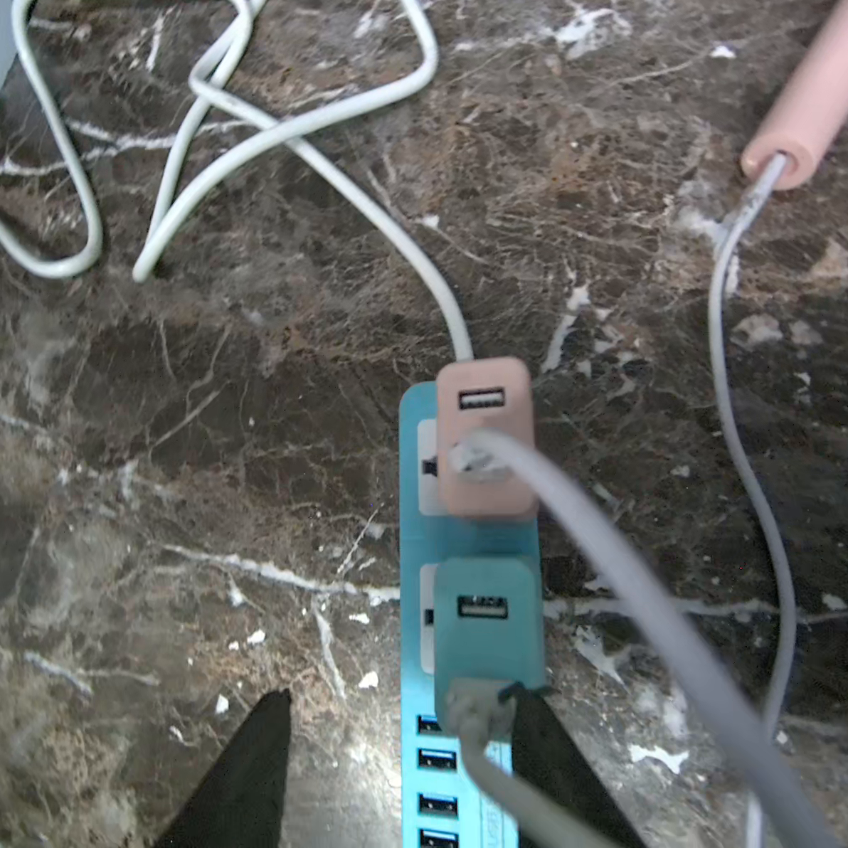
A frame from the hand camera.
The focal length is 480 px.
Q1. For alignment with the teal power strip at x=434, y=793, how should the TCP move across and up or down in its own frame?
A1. 1.1 centimetres right, then 7.8 centimetres down

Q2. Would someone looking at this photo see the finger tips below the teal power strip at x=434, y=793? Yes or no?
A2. no

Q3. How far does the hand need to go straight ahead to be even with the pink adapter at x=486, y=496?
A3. 4.3 centimetres

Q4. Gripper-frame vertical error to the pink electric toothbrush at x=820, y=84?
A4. 11.7 centimetres up

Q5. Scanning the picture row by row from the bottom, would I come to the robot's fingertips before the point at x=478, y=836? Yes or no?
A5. no

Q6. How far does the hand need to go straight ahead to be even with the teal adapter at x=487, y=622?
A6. 2.4 centimetres

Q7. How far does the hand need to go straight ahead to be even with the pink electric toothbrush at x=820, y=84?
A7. 15.2 centimetres

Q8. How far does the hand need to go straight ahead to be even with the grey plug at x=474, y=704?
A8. 1.2 centimetres

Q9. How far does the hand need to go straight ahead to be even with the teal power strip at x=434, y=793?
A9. 2.7 centimetres

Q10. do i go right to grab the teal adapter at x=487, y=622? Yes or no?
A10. yes

